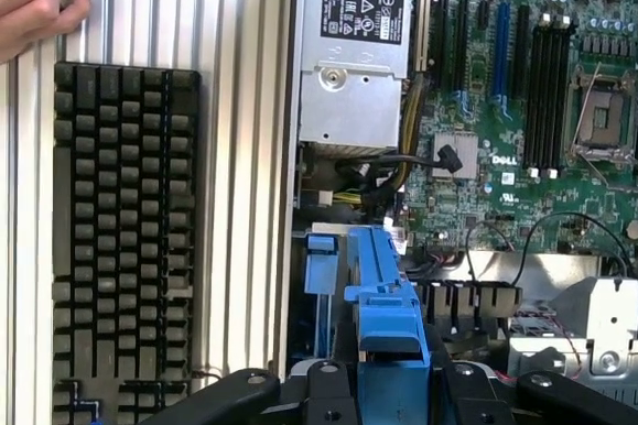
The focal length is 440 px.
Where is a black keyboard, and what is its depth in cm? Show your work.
Location: (126, 123)
Endpoints: (52, 263), (192, 267)
Size in pixels = sqrt((192 - 52)^2 + (267 - 263)^2) = 140 px
Actual size ≈ 12.2 cm
Depth = focal length * actual size / size in pixels = 440 * 12.2 / 140 = 38.3 cm
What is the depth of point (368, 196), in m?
0.355
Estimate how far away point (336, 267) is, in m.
0.288
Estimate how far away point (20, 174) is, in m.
0.405
